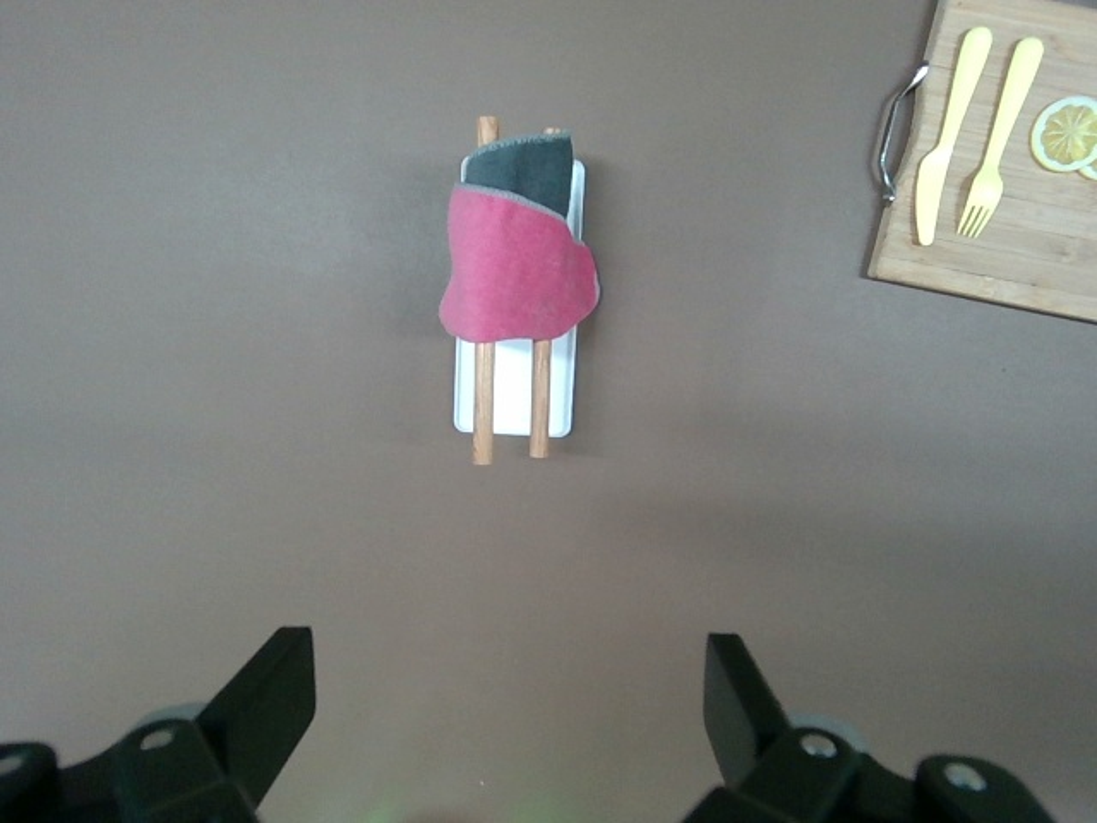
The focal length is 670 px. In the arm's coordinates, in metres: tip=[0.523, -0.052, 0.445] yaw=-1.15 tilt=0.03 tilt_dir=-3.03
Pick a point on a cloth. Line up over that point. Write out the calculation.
Cloth: at (515, 266)
Where the gripper would land: (546, 442)
Error right in the image: about -0.017 m
Error up in the image: about 0.130 m
Image right, in the arm's axes = (cos(yaw), sin(yaw)) = (cos(-1.15), sin(-1.15)) = (0.408, -0.913)
Image up, in the arm's axes = (-sin(yaw), cos(yaw)) = (0.913, 0.408)
Move = error right * image right + error up * image up = -0.017 * (0.408, -0.913) + 0.130 * (0.913, 0.408) = (0.112, 0.069) m
New position = tip + move = (0.523, -0.052) + (0.112, 0.069) = (0.635, 0.017) m
Length of the move = sqrt(0.112^2 + 0.069^2) = 0.132 m
Lined up to begin with (within 0.02 m)? 0.132 >= 0.02, so no
